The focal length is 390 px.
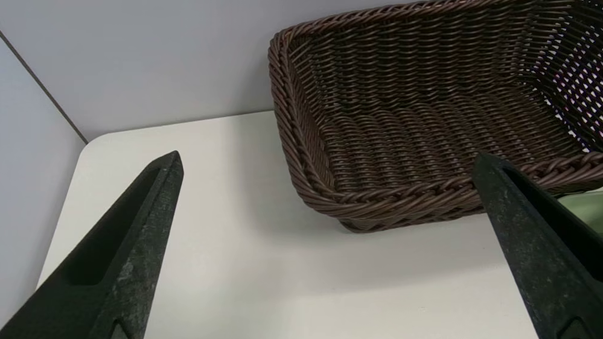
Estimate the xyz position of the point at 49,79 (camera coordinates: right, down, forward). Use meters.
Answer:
(-0.249, -0.089, 0.378)

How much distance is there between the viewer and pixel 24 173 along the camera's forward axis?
13.64 inches

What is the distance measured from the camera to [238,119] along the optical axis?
430 mm

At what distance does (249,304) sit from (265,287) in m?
0.018

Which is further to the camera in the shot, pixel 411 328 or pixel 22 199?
pixel 22 199

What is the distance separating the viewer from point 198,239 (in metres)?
0.343

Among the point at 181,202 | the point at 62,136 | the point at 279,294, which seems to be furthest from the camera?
the point at 62,136

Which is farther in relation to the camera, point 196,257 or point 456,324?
point 196,257

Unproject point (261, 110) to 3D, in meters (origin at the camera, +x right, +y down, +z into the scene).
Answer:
(-0.045, -0.066, 0.433)

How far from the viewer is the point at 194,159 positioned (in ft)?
1.315

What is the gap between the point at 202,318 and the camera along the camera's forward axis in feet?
0.981

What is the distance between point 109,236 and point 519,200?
0.309ft

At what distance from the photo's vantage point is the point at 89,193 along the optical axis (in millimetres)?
386

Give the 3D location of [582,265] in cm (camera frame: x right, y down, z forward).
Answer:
(5.5, 1.9, 7.6)

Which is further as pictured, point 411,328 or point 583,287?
point 411,328

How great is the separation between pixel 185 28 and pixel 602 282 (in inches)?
13.91

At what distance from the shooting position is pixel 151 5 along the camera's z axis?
0.332m

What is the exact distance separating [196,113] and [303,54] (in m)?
0.146

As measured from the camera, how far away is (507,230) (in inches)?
3.92

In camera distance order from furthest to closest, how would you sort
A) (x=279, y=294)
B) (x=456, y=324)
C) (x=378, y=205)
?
(x=279, y=294) → (x=456, y=324) → (x=378, y=205)

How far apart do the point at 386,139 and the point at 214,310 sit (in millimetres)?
219

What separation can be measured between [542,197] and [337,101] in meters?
0.314

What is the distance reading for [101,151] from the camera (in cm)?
42.2
